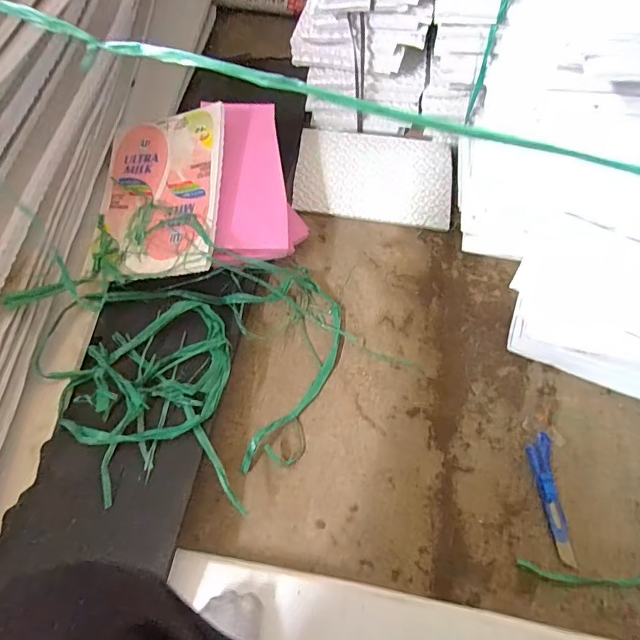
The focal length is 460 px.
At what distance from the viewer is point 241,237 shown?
65.5 centimetres

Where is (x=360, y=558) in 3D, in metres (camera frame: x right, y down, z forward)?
(0.050, 0.298, 0.577)

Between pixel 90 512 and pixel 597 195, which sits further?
pixel 597 195

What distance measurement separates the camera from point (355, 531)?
1.937 ft

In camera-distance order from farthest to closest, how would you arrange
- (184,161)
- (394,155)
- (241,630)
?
(394,155), (184,161), (241,630)

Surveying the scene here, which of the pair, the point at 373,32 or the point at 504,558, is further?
the point at 373,32

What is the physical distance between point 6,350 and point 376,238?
0.548 m

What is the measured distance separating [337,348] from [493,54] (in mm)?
493

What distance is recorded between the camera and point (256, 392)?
0.662 metres

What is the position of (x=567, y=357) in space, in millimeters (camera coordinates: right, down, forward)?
(345, 52, 642)

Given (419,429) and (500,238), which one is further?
(500,238)

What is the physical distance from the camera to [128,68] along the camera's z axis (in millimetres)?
798

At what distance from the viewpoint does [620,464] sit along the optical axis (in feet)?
2.064

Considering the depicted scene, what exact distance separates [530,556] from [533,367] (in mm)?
253

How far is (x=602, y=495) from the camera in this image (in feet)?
2.004

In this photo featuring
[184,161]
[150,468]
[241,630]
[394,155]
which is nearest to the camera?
[241,630]

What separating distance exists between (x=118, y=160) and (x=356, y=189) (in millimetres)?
390

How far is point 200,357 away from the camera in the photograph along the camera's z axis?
2.063 ft

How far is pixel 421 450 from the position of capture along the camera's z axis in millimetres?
631

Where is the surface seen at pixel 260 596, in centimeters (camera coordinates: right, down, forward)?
(-6.8, 31.5, 52.5)

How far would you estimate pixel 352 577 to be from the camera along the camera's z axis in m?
0.568

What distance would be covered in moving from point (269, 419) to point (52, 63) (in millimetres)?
613

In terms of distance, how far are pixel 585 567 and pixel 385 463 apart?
0.885 feet
